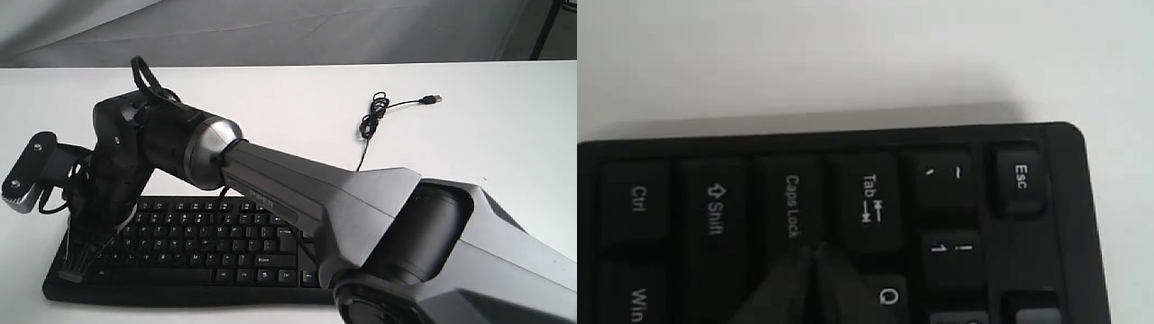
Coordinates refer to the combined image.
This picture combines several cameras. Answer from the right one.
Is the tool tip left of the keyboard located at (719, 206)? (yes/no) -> No.
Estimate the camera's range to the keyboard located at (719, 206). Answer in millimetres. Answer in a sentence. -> The depth is 131 mm.
